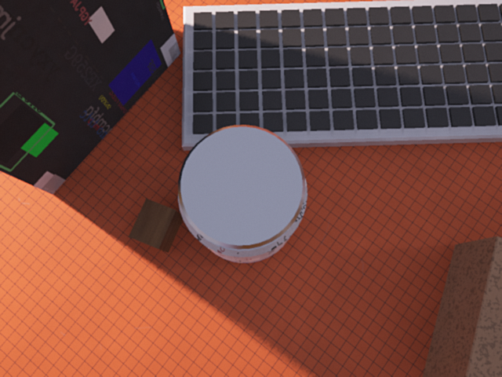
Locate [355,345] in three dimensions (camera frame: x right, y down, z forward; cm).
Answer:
(7.9, 11.8, 30.7)

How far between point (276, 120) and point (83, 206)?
0.172 metres

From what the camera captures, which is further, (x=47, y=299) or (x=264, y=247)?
(x=47, y=299)

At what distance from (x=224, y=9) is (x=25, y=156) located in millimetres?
204

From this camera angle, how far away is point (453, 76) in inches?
13.33

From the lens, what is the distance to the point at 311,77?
0.339 m

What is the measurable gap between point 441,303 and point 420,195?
85 mm

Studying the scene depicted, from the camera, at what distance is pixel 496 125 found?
1.088 ft

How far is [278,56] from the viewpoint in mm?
344

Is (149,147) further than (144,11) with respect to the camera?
Yes

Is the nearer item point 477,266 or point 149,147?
point 477,266

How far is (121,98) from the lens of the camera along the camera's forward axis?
33.1 cm

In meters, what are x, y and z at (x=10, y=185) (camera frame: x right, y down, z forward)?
(-0.198, -0.002, 0.338)

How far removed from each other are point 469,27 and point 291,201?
0.246m

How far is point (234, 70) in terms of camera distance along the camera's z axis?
1.131ft

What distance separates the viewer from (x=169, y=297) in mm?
316

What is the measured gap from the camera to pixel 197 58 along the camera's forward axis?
1.129ft
